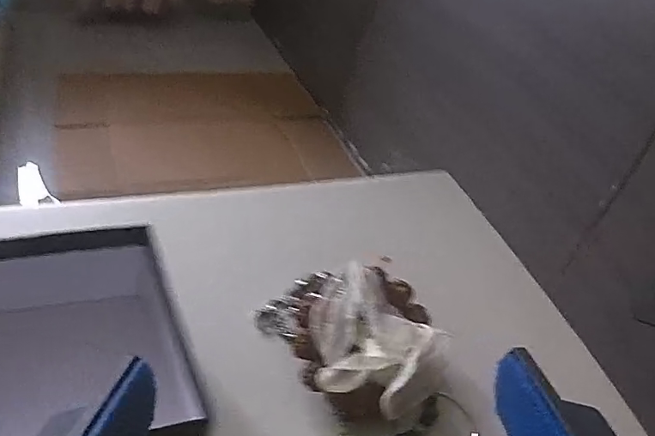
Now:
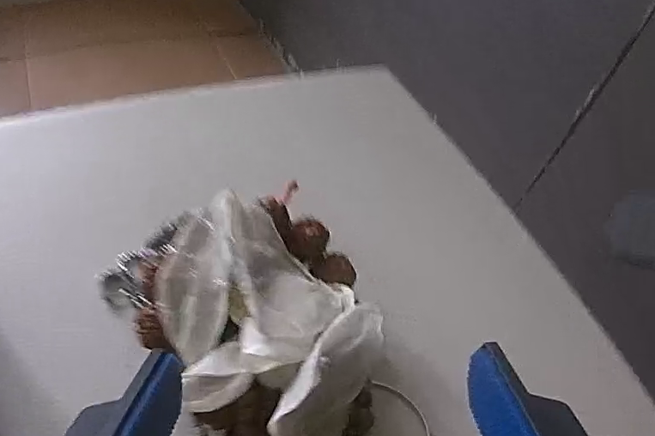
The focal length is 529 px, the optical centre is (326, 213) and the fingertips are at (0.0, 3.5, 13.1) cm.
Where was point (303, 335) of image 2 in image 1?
[402, 348]
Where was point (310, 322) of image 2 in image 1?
[406, 341]
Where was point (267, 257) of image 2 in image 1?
[377, 303]
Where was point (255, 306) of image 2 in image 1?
[375, 329]
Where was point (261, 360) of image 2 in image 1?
[378, 361]
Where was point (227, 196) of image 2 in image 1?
[357, 263]
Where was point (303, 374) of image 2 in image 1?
[402, 372]
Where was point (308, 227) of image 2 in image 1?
[399, 286]
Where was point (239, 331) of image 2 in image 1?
[361, 345]
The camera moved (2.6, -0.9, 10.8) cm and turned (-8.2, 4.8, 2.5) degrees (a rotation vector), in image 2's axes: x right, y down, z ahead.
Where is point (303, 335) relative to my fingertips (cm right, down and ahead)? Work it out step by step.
Same point in image 1: (402, 348)
Lens distortion: small
Without the rotation = (402, 348) rotated by (8.2, -4.8, -2.5) degrees = (360, 267)
Disparity in y = 267 - 335 = -68 px
Pixels from centre = 267 - 213 = 54 px
Depth = (focal length · move down - pixels from centre · move ahead) / disparity = (529 · (-0.9) - 54 · 10.8) / (-68) = (-476.1 - 583.2) / (-68) = -1059.3 / (-68) = 15.6 cm
Right of the camera = (x - centre x) · depth / focal length = (303 - 326) · 15.6 / 529 = -0.7 cm
Down from the camera = (y - centre y) · depth / focal length = (335 - 213) · 15.6 / 529 = 3.6 cm
Offset = (right, down, depth) - fingertips = (-0.7, 3.6, 15.6) - (0.0, 3.5, 13.1) = (-0.7, 0.1, 2.5) cm
Between the fingers? no
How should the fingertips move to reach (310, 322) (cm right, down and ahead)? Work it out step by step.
Same point in image 1: (406, 341)
Lens distortion: small
Without the rotation = (406, 341) rotated by (8.2, -4.8, -2.5) degrees = (363, 260)
Disparity in y = 260 - 322 = -62 px
Pixels from centre = 260 - 213 = 47 px
Depth = (focal length · move down - pixels from centre · move ahead) / disparity = (529 · (-0.9) - 47 · 10.8) / (-62) = (-476.1 - 507.6) / (-62) = -983.7 / (-62) = 15.9 cm
Right of the camera = (x - centre x) · depth / focal length = (310 - 326) · 15.9 / 529 = -0.5 cm
Down from the camera = (y - centre y) · depth / focal length = (322 - 213) · 15.9 / 529 = 3.3 cm
Offset = (right, down, depth) - fingertips = (-0.5, 3.3, 15.9) - (0.0, 3.5, 13.1) = (-0.5, -0.2, 2.8) cm
Between the fingers? no
